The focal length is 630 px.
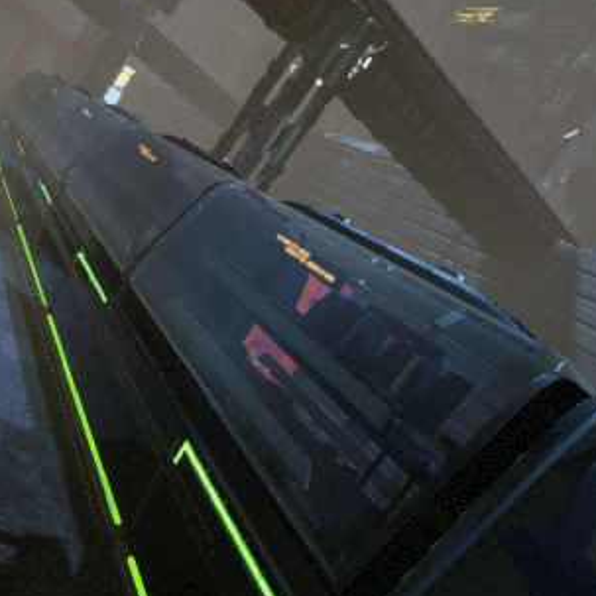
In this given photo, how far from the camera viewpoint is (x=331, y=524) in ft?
20.8

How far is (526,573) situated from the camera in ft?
15.9

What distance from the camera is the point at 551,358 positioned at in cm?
671

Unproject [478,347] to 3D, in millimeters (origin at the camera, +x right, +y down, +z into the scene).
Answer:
(7871, 2299, 27776)

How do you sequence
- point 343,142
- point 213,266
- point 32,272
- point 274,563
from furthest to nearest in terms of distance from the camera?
point 343,142
point 32,272
point 213,266
point 274,563

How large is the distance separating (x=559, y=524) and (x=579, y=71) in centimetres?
5281

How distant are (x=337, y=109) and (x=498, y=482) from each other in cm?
7504

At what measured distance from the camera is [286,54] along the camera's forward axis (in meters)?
22.7

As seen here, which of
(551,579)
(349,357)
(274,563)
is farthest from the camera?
(349,357)

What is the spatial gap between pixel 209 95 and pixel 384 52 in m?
30.5

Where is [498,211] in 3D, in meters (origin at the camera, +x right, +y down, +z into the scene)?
(7.91, -3.28, 25.73)

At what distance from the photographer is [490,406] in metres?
25.6

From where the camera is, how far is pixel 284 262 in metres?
9.72

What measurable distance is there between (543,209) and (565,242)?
220 centimetres

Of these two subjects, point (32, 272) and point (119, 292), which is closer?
point (119, 292)

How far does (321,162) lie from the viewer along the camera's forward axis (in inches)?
1757

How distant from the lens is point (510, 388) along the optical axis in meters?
25.4

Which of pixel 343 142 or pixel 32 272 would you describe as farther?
pixel 343 142

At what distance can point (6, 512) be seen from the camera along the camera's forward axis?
28.7 ft

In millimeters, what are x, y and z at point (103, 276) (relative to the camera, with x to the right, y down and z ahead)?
(-4052, -386, 12981)

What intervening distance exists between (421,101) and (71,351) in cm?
1510

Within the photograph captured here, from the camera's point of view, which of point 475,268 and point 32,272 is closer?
point 32,272

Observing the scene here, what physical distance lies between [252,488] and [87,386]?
5.80 meters
